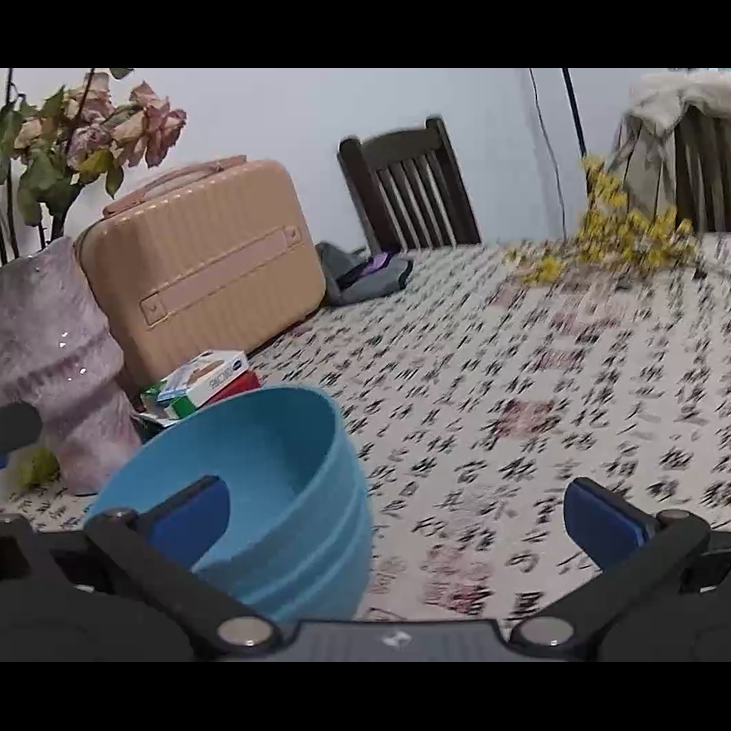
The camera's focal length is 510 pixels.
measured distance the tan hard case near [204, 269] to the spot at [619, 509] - 60 centimetres
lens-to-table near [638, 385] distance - 38 centimetres
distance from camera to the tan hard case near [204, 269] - 62 centimetres
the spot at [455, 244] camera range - 135 centimetres
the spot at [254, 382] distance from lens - 56 centimetres
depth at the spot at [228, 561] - 18 centimetres
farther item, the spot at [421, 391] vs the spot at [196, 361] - the spot at [196, 361]
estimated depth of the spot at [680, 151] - 106 centimetres
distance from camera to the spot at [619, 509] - 10 centimetres
